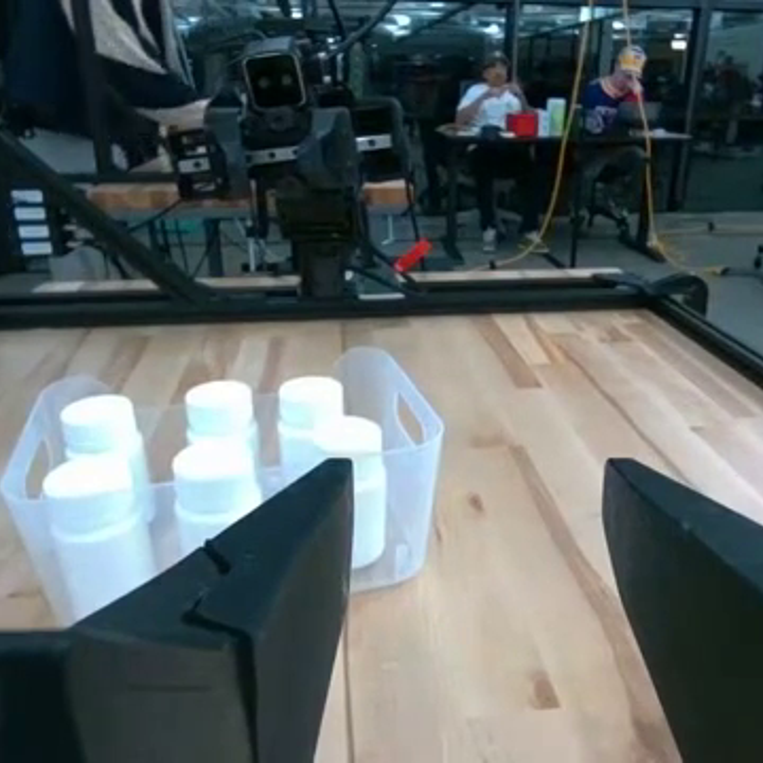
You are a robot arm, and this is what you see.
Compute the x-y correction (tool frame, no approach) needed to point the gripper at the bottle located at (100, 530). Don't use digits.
Left fifteen centimetres, down ten centimetres.
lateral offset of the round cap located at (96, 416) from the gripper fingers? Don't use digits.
Left fifteen centimetres.
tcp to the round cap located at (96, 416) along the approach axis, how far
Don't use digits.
Seventeen centimetres.
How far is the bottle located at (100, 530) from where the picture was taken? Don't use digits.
Twenty-eight centimetres.
